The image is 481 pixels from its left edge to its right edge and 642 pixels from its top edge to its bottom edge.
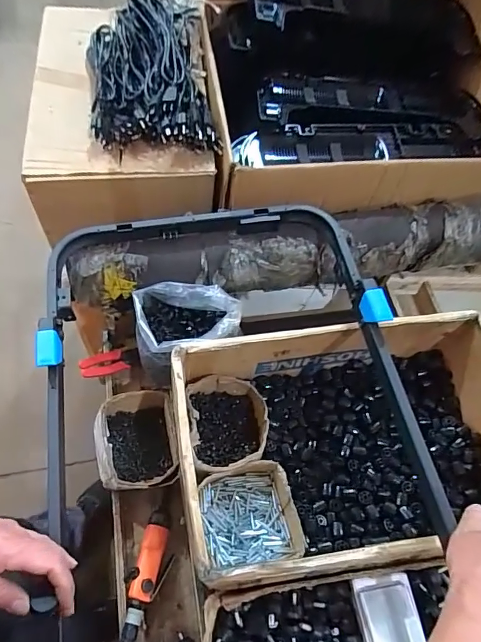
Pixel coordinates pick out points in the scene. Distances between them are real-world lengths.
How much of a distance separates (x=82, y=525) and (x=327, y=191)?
3.556 feet

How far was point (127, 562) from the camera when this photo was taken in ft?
2.165

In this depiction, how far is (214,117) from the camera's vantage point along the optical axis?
794 mm

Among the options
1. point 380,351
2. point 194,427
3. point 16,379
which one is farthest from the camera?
point 16,379

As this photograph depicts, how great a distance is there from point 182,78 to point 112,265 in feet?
1.201

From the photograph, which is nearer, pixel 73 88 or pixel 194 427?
pixel 194 427

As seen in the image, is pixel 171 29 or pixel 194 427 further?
pixel 171 29

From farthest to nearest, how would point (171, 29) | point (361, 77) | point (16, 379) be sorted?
point (16, 379), point (361, 77), point (171, 29)

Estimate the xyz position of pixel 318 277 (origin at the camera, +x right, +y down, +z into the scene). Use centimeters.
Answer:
(13.9, -7.4, 80.8)

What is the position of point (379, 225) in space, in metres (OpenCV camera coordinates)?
(0.249, -0.167, 0.830)

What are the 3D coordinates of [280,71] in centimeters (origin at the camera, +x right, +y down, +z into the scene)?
(7.9, -52.6, 100.4)

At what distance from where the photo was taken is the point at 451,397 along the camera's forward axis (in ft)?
2.601

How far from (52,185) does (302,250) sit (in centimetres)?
45.4

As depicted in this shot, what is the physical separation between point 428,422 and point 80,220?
2.468 feet

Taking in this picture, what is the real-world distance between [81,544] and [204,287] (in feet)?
2.791

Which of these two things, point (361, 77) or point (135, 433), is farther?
point (361, 77)

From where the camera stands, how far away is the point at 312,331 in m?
0.692

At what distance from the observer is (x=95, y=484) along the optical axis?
1.267m

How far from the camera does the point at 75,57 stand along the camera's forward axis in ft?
3.184

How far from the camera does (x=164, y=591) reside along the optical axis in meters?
0.651

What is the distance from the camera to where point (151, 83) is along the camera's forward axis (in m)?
0.816

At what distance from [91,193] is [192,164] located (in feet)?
0.620

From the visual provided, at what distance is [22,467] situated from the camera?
1.419 meters
